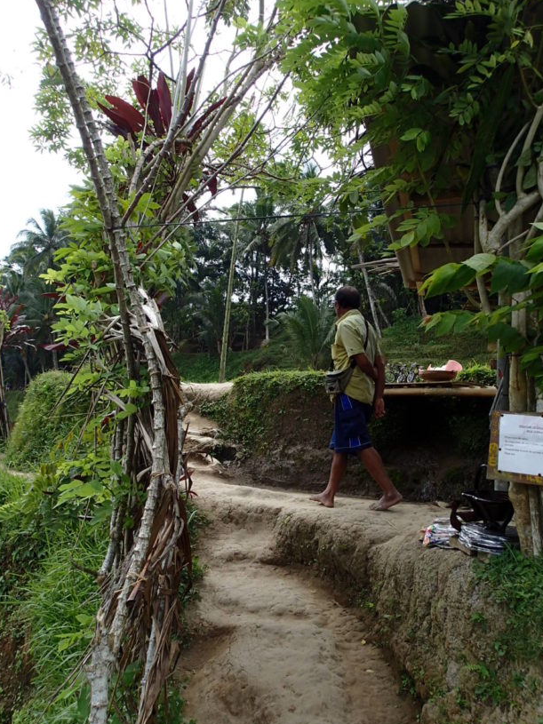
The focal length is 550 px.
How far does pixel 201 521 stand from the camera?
4.49 metres

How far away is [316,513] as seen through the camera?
4.20 m

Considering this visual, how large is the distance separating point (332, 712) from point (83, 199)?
2812 mm

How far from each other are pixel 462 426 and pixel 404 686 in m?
2.87

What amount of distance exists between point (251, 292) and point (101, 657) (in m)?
32.3

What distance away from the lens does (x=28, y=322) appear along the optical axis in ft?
92.6

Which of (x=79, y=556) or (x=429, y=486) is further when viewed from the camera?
(x=429, y=486)

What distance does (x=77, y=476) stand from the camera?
3966 millimetres

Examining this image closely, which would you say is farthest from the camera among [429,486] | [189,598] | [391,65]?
[429,486]

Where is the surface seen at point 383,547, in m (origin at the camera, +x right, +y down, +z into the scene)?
(0.71, 1.17, 3.51)

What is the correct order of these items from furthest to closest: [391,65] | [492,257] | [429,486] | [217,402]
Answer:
[217,402] > [429,486] > [391,65] > [492,257]

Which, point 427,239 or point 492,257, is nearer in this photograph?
point 492,257

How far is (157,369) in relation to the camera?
2.33 meters

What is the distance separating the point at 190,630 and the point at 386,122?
10.0 feet

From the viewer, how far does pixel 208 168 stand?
3.55m

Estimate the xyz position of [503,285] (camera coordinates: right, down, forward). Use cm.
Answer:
(80, -26, 190)

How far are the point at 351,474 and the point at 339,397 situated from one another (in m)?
1.57

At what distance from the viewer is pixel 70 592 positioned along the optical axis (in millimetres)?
3726

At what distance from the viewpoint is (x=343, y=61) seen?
2305 millimetres

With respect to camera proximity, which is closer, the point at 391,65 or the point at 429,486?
the point at 391,65

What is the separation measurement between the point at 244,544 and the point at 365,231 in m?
2.67

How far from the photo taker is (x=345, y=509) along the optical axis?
14.1 ft

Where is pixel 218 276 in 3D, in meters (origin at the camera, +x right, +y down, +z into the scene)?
(-3.29, -5.28, 34.16)
